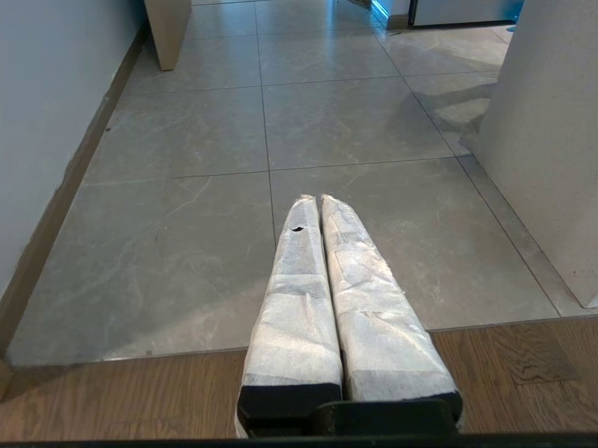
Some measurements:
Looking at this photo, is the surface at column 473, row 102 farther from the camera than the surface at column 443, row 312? yes
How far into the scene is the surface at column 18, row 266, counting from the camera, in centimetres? 91.3
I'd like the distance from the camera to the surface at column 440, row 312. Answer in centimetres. 90.6
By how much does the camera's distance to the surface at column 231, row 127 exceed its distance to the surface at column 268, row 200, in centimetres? 29.4
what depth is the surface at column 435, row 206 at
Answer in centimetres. 116.5
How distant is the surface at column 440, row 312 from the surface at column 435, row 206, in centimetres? 36.4
